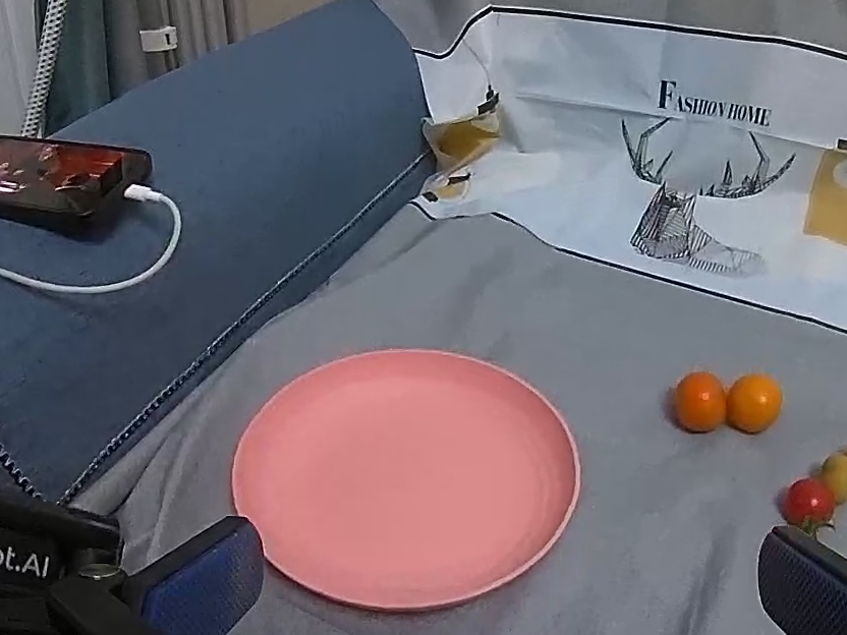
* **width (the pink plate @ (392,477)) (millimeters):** 201
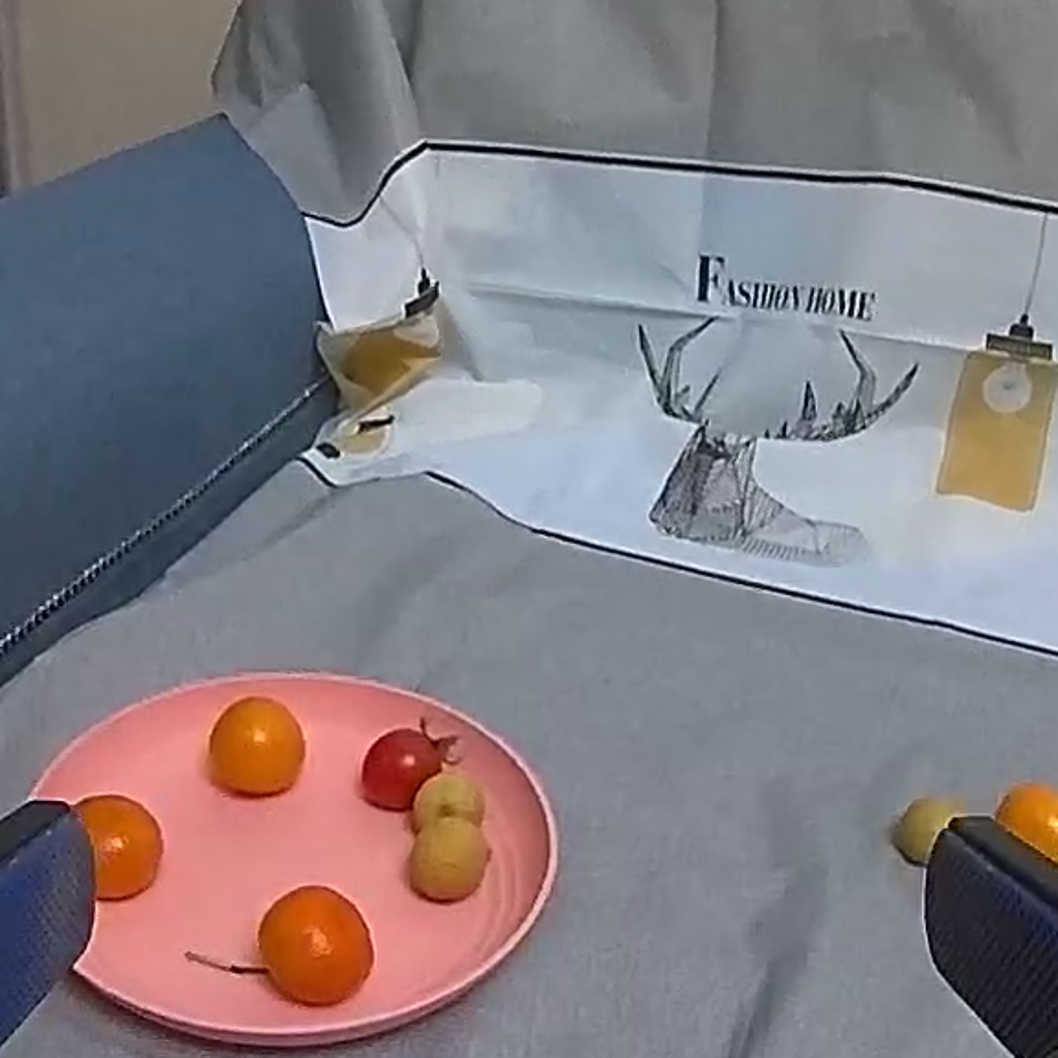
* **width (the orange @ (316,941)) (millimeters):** 38
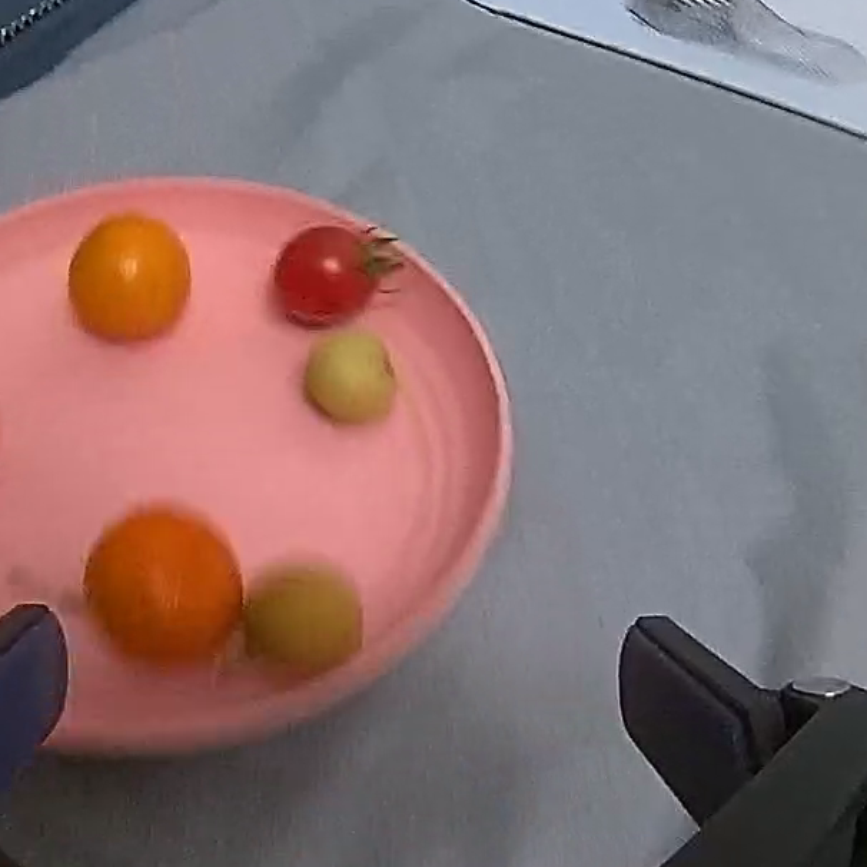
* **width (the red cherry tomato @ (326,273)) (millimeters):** 38
